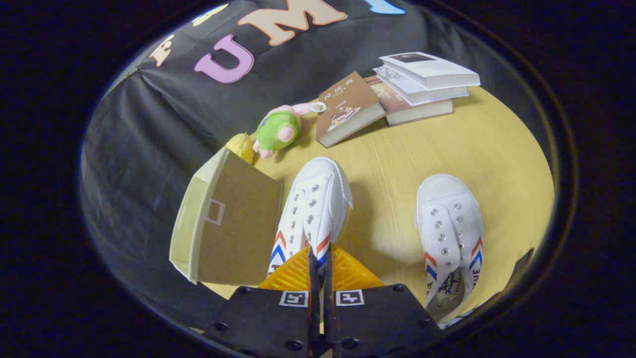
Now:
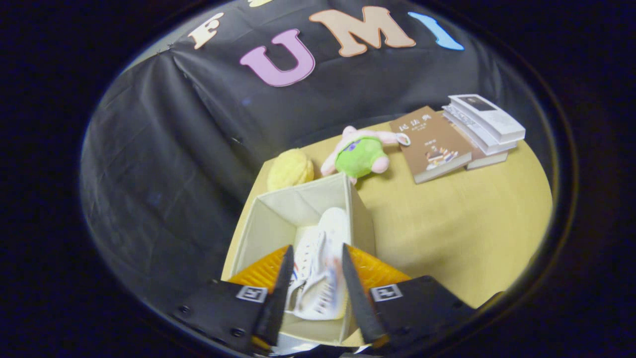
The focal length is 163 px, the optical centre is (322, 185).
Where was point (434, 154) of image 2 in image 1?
[339, 114]
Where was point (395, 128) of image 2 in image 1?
[322, 98]
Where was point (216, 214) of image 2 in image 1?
hidden
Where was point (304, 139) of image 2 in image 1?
hidden
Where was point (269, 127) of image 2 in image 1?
[229, 118]
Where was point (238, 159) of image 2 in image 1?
[209, 150]
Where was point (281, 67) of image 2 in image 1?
[227, 67]
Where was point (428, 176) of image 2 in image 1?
[336, 138]
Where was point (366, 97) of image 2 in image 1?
[306, 76]
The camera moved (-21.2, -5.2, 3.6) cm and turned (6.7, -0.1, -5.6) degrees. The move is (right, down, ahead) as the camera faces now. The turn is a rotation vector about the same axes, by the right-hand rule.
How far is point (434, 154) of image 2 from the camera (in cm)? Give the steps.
In image 1: (339, 114)
Lens distortion: too large to triangulate
Depth by eye ~ 31.9 cm
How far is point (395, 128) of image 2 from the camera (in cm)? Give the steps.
In image 1: (322, 98)
Lens distortion: too large to triangulate
Depth by eye ~ 46.8 cm
